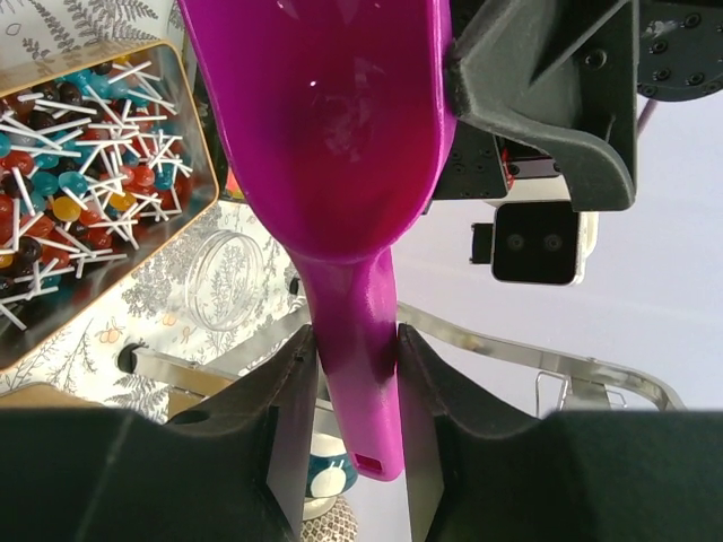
If I'm looking through this camera, how far away is pixel column 680, row 304, in m? Just the number. Answer: 0.633
0.2 m: is pixel column 183, row 123 farther than that from the camera? (Y/N) Answer: Y.
Say the depth of pixel column 87, row 334. Report lengths in m. Just the number. Answer: 0.312
At what distance from the camera does pixel column 642, row 402 appear, in m? Just the number. Answer: 0.386
What's the distance from my viewpoint to pixel column 520, row 274, in m? Just the number. Answer: 0.226
Camera-to-pixel column 533, row 167 range, in m? Just the number. Answer: 0.197
